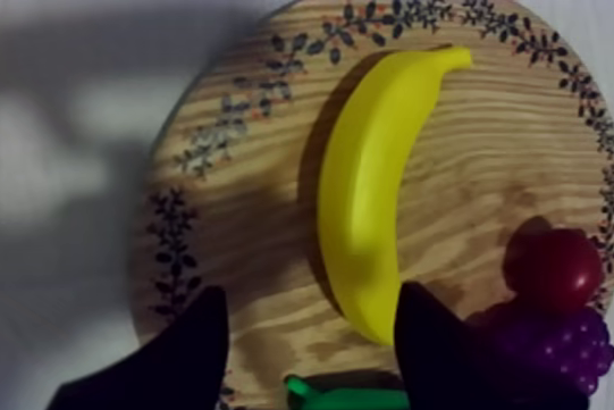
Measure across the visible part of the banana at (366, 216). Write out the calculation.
Physical size ~ 12.8 cm
Opposite edges: (341, 308), (413, 52)
Apparent size = sqrt((413 - 341)**2 + (308 - 52)**2) = 266 px
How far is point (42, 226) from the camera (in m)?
0.19
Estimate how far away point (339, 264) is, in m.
0.20
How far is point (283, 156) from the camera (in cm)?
20.7
